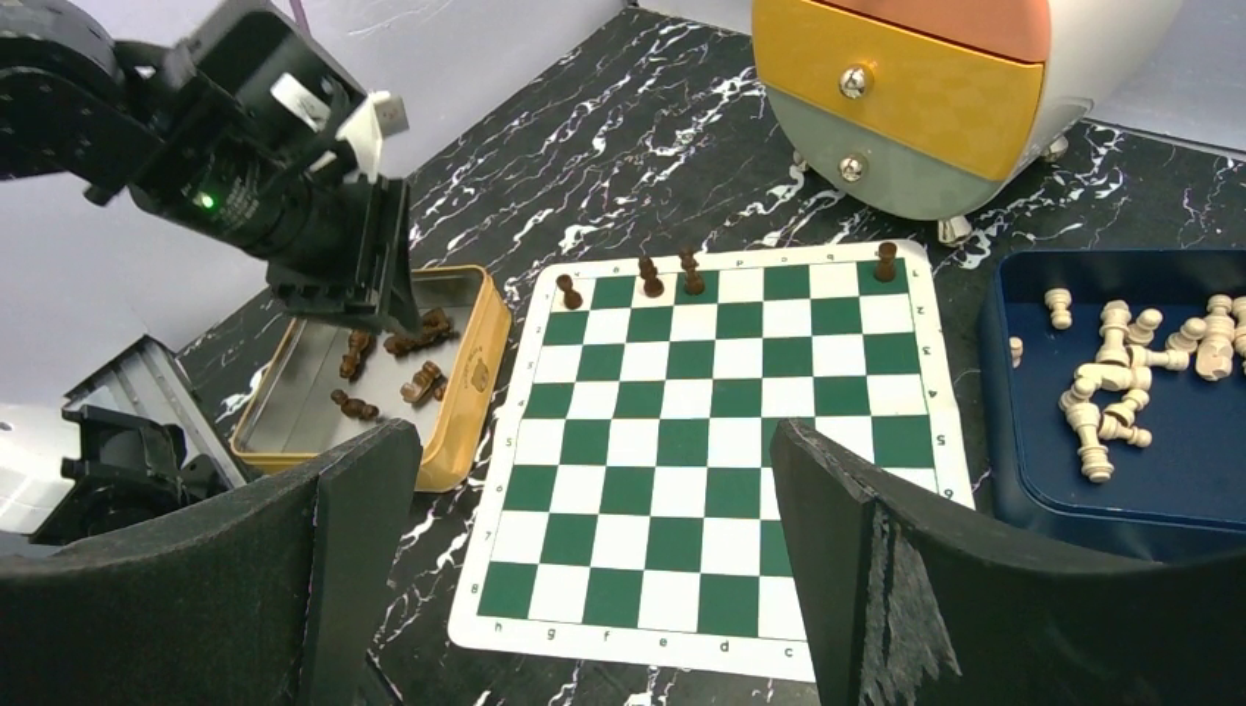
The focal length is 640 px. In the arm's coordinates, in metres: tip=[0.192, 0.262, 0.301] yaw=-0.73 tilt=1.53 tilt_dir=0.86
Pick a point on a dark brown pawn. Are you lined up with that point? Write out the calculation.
Dark brown pawn: pixel (573, 300)
Spot straight below the gripper: (734, 680)
Gap right in the picture ≈ -0.104 m
Gap up in the picture ≈ 0.305 m
Picture right, in the arm's axes = (cos(yaw), sin(yaw)) = (cos(-0.73), sin(-0.73)) = (0.745, -0.667)
Picture up, in the arm's axes = (-sin(yaw), cos(yaw)) = (0.667, 0.745)
Move = gap right × picture right + gap up × picture up = -0.104 × (0.745, -0.667) + 0.305 × (0.667, 0.745) = (0.126, 0.297) m
New position = tip + move = (0.192, 0.262) + (0.126, 0.297) = (0.318, 0.559) m
Distance to move = √(0.126² + 0.297²) = 0.323 m
Lined up (within 0.02 m)? 0.323 ≥ 0.02, so no
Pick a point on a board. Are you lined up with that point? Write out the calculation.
Board: pixel (625, 567)
Spot straight below the gripper: (734, 680)
Gap right in the picture ≈ -0.064 m
Gap up in the picture ≈ 0.072 m
Picture right, in the arm's axes = (cos(yaw), sin(yaw)) = (cos(-0.73), sin(-0.73)) = (0.745, -0.667)
Picture up, in the arm's axes = (-sin(yaw), cos(yaw)) = (0.667, 0.745)
Move = gap right × picture right + gap up × picture up = -0.064 × (0.745, -0.667) + 0.072 × (0.667, 0.745) = (0.000, 0.096) m
New position = tip + move = (0.192, 0.262) + (0.000, 0.096) = (0.192, 0.358) m
Distance to move = √(0.000² + 0.096²) = 0.096 m
Lined up (within 0.02 m)? 0.096 ≥ 0.02, so no
